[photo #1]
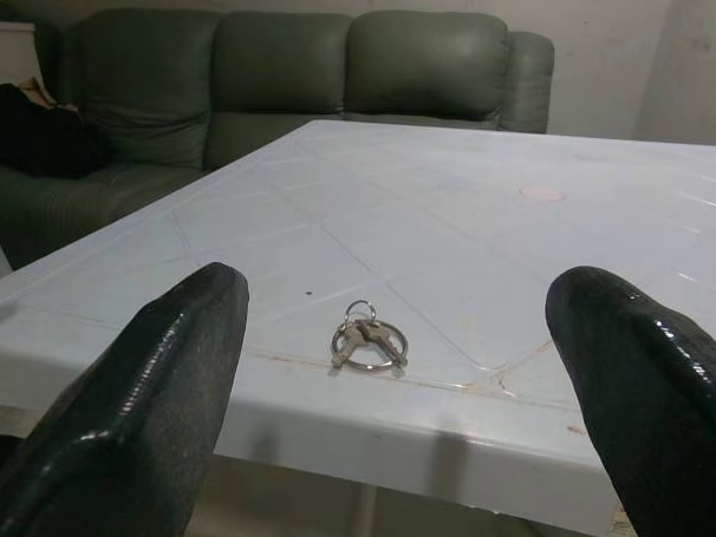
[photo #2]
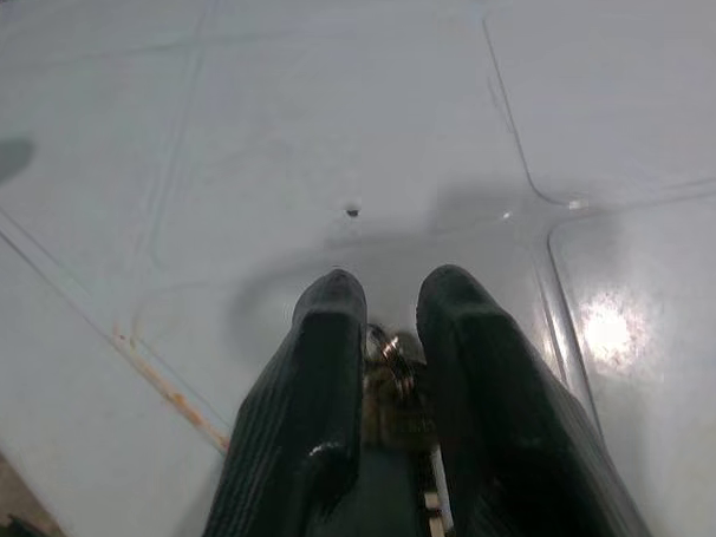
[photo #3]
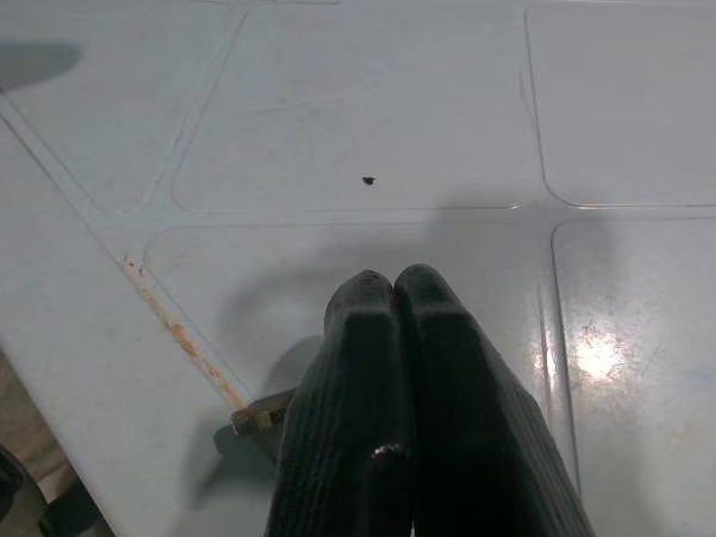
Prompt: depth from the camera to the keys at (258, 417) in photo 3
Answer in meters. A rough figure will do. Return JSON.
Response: {"value_m": 0.11}

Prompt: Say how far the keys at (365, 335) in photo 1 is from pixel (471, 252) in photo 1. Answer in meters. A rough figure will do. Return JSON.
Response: {"value_m": 0.15}

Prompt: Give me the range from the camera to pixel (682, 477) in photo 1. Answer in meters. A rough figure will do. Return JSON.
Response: {"value_m": 0.06}

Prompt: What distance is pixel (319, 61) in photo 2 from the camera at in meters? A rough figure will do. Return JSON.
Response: {"value_m": 0.17}

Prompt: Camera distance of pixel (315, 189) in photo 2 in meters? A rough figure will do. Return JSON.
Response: {"value_m": 0.14}

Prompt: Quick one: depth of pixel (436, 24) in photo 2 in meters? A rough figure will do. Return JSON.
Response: {"value_m": 0.17}

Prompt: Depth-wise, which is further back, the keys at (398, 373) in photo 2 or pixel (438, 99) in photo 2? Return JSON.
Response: {"value": "pixel (438, 99) in photo 2"}

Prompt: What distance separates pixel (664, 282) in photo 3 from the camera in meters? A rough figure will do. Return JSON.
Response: {"value_m": 0.13}

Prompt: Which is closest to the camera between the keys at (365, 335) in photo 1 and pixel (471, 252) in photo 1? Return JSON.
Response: {"value": "keys at (365, 335) in photo 1"}

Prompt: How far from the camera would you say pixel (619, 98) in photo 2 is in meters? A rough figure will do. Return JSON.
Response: {"value_m": 0.15}

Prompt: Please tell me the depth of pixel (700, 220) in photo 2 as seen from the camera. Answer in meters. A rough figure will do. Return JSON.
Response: {"value_m": 0.12}

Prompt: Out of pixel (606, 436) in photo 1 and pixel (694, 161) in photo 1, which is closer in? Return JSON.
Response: {"value": "pixel (606, 436) in photo 1"}

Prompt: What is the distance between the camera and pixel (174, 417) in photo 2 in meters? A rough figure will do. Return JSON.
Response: {"value_m": 0.11}

